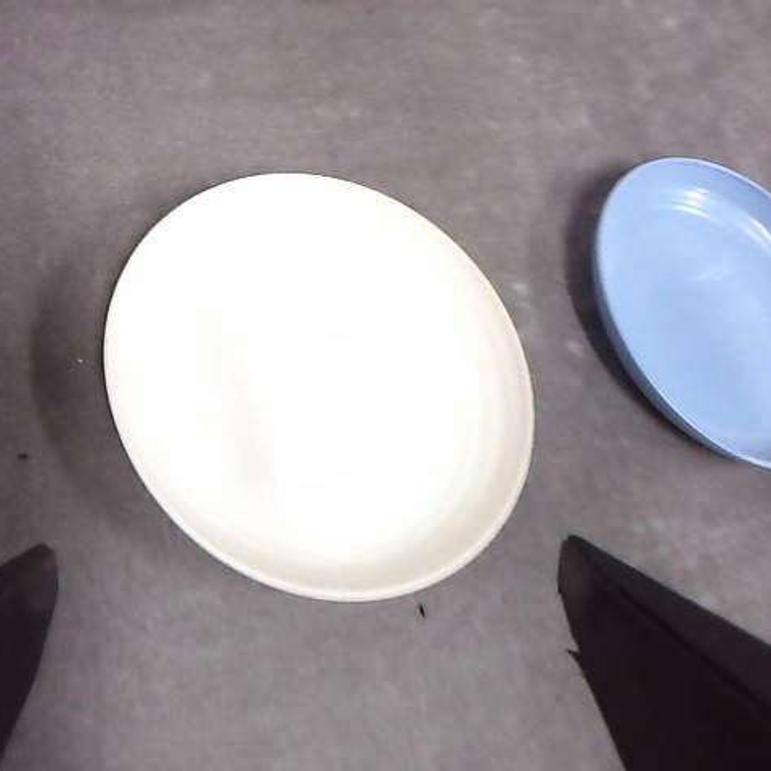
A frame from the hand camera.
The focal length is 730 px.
The width across the white plate works out to 201 mm.
From the viewpoint of this photo, the white plate is 343 mm away.
